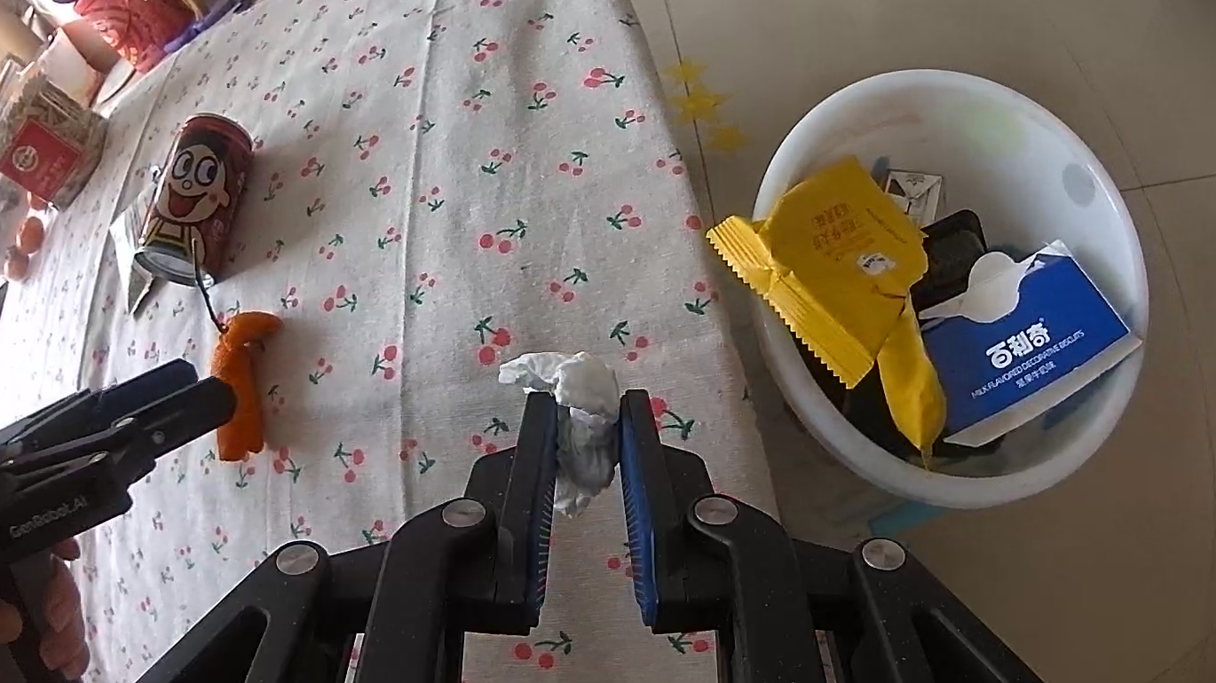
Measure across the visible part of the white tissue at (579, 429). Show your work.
Actual span ≈ 3.3 cm
Edges: (546, 352), (605, 488)
Span in the image = sqrt((605 - 546)^2 + (488 - 352)^2) = 148 px
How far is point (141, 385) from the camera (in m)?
0.186
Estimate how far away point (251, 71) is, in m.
0.324
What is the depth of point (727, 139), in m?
0.579
